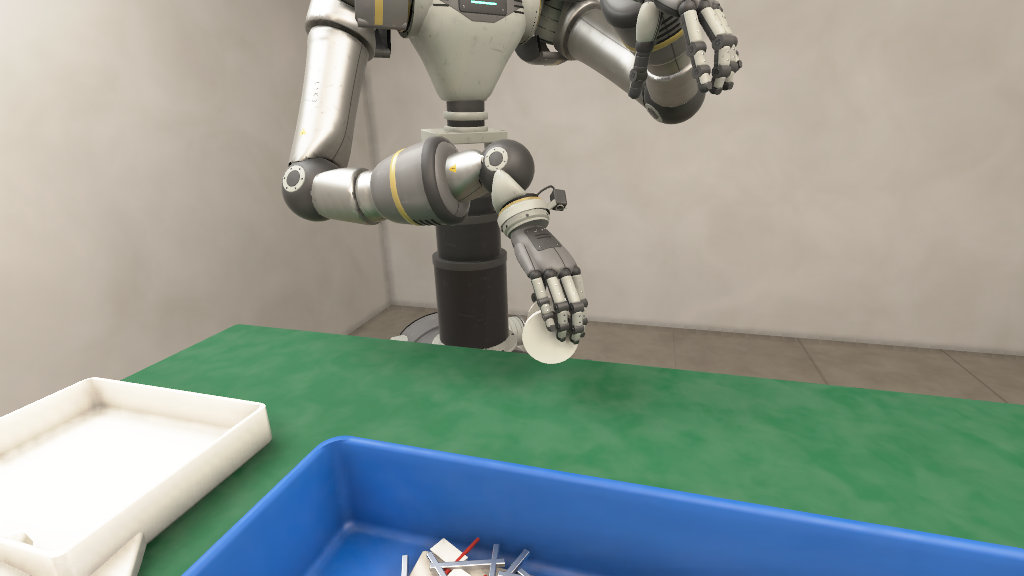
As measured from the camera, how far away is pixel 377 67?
258.5cm

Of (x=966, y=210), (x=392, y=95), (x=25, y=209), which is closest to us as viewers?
(x=25, y=209)

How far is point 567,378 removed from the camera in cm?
63.2

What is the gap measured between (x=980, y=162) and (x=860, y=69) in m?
0.630

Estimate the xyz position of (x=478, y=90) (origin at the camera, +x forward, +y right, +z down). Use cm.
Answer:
(89.9, -6.3, -36.9)

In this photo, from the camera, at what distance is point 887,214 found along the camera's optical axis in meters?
2.156

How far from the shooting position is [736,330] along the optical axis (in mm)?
2503

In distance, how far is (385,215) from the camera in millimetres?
650

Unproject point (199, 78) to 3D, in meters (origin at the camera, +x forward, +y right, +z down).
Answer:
(1.680, -1.092, -0.732)

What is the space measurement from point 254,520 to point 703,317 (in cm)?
251.6

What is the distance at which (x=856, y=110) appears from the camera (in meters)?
2.067

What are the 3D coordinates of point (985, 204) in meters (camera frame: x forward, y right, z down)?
(2.047, 2.016, -0.356)

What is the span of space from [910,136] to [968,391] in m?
1.073

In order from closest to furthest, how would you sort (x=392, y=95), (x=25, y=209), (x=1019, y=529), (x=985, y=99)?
(x=1019, y=529) < (x=25, y=209) < (x=985, y=99) < (x=392, y=95)

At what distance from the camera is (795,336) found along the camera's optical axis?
7.977ft

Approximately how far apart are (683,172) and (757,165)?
32.5 centimetres

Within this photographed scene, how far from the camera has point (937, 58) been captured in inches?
76.34

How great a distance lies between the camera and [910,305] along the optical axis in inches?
88.41

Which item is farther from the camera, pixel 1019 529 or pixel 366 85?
pixel 366 85

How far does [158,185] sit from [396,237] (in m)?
1.396

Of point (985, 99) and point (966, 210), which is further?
point (966, 210)

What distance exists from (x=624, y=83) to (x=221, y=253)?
1641 mm

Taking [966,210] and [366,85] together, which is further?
[366,85]
